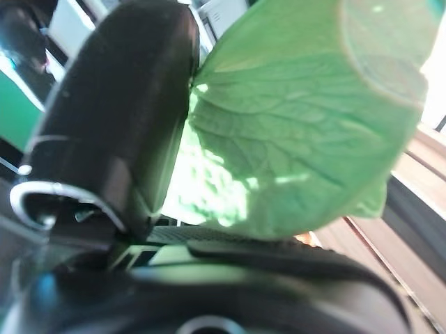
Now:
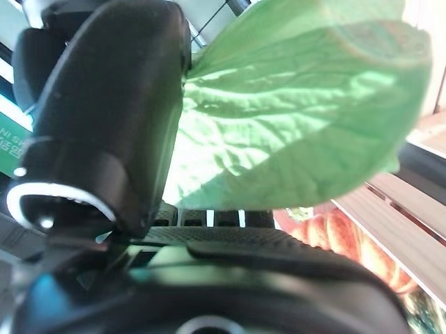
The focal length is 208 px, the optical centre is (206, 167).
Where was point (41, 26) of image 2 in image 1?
out of view
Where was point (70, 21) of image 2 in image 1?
out of view
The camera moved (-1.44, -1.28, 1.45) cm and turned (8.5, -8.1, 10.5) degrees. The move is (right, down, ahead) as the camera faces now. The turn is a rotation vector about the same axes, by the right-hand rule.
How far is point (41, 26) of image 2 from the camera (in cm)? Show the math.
Match in image 1: out of view, so can't triangulate
Estimated depth: about 14.2 cm
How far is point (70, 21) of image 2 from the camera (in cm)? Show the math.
Match in image 1: out of view, so can't triangulate
Estimated depth: about 14.9 cm
